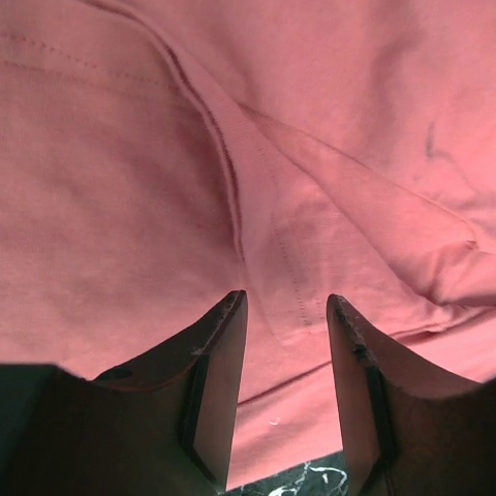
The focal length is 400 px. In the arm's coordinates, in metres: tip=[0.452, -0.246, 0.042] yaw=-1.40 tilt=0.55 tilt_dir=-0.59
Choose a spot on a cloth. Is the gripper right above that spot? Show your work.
Cloth: pixel (406, 157)
Where the gripper would land: (266, 275)
Offset right in the image ≈ 0.058 m
Offset up in the image ≈ 0.046 m
Image right, in the arm's axes = (cos(yaw), sin(yaw)) = (cos(-1.40), sin(-1.40)) = (0.170, -0.985)
Image up, in the arm's axes = (-sin(yaw), cos(yaw)) = (0.985, 0.170)
Move = offset right × image right + offset up × image up = 0.058 × (0.170, -0.985) + 0.046 × (0.985, 0.170) = (0.055, -0.049) m
Target = tip + move = (0.452, -0.246) + (0.055, -0.049) = (0.507, -0.295) m
Length of the move = √(0.055² + (-0.049)²) = 0.074 m
Lined up (within 0.02 m)? 0.074 ≥ 0.02, so no
